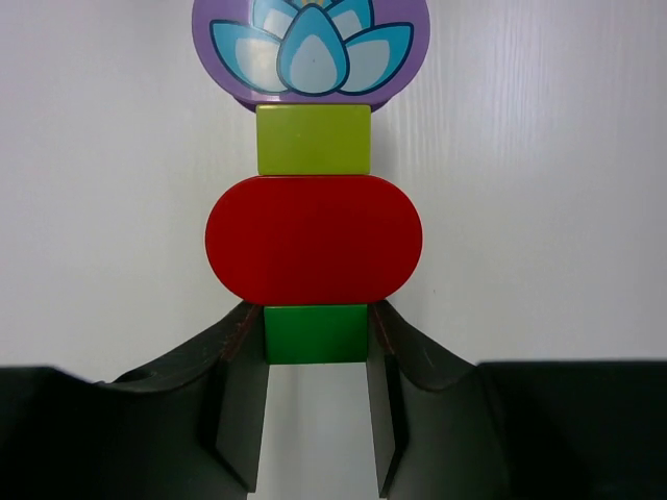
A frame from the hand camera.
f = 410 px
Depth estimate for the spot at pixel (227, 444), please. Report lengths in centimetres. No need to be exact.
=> 9cm, roughly.
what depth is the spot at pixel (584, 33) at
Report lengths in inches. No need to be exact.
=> 8in from the camera.
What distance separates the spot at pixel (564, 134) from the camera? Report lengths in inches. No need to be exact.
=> The spot at pixel (564, 134) sits about 8in away.
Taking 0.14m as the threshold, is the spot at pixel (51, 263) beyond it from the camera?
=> yes
